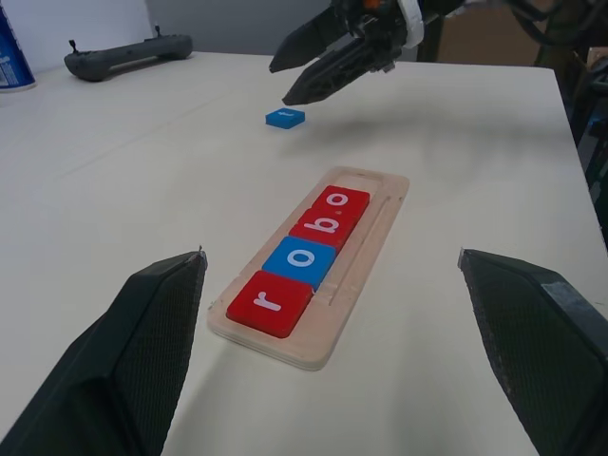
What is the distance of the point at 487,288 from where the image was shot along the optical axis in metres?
0.088

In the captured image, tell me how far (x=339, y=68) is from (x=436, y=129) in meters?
0.126

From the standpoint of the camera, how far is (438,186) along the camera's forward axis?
0.276m

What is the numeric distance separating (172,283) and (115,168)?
0.283 metres

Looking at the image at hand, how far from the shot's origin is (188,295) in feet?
0.292

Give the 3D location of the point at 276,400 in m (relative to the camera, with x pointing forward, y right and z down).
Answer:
(0.141, -0.011, 0.068)

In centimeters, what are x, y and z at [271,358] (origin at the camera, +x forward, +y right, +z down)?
(15.7, -1.5, 5.7)

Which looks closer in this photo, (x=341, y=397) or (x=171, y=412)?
(x=171, y=412)

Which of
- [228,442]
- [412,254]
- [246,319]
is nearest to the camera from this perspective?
[228,442]

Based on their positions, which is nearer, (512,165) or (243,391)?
(243,391)

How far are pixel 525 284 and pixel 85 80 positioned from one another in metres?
0.712

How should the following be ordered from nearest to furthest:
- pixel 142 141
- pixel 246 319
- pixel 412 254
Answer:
pixel 246 319
pixel 412 254
pixel 142 141

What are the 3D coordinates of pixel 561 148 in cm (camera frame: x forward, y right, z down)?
(32.1, 22.1, -6.5)

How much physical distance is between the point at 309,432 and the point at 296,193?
17.2 centimetres

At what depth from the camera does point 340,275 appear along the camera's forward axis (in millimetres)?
188

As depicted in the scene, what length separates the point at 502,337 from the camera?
0.083 meters

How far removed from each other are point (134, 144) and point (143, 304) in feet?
1.099

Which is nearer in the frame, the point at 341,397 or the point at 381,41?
the point at 341,397

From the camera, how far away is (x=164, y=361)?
7.4 centimetres

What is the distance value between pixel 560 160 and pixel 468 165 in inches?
3.02

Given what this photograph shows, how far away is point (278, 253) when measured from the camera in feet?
0.662

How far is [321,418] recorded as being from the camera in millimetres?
135

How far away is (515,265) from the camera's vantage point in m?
0.081
